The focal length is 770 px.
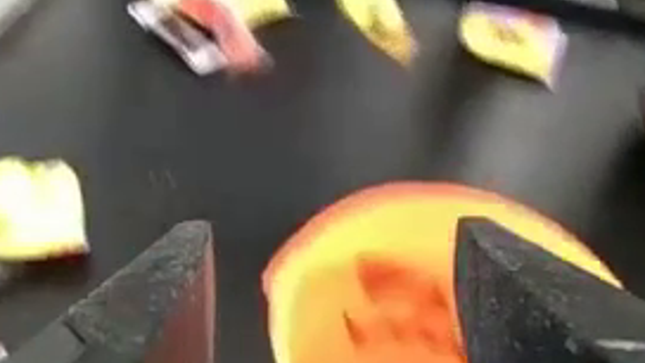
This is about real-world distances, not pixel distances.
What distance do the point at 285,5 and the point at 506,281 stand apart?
0.567 metres

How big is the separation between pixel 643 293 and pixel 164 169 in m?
0.301

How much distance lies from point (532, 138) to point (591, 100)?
0.075 m

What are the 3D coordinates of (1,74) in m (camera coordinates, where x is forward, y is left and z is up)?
(0.536, 0.233, 0.077)

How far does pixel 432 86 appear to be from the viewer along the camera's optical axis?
1.931 feet

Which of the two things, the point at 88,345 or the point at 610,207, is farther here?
the point at 610,207

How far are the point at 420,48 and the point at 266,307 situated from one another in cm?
27.9

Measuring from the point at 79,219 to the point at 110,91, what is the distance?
0.432 feet

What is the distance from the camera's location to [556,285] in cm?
8.6

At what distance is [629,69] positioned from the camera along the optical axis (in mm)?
635

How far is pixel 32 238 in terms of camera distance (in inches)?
16.54

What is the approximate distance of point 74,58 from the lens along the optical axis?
0.559 m

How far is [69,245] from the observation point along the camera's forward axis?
0.424 metres

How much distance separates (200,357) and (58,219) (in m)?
0.371

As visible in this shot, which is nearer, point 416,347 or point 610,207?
point 416,347

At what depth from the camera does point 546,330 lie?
0.082m

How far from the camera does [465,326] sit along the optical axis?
0.104 m

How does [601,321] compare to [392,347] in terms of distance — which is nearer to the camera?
[601,321]

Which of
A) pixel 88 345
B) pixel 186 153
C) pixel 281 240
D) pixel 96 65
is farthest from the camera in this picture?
pixel 96 65

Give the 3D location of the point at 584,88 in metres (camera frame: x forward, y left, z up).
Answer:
(0.610, -0.201, 0.072)

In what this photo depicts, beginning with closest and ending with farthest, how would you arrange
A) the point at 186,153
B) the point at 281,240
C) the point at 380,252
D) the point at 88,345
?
the point at 88,345
the point at 380,252
the point at 281,240
the point at 186,153

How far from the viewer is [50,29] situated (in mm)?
577

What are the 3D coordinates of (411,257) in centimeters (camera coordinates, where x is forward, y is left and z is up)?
(37.1, -4.1, -3.5)
